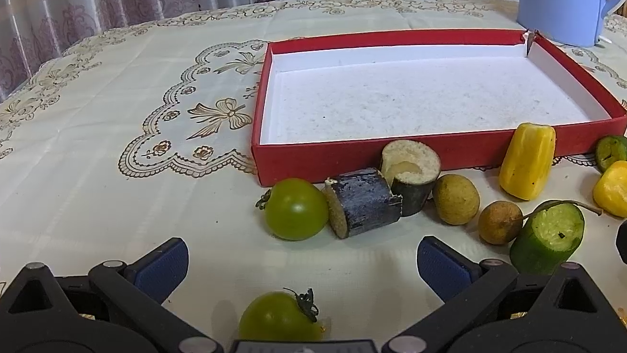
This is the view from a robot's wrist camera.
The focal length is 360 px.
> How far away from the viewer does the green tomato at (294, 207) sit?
roughly 18.8 centimeters
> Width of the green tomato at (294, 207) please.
roughly 3.4 centimeters
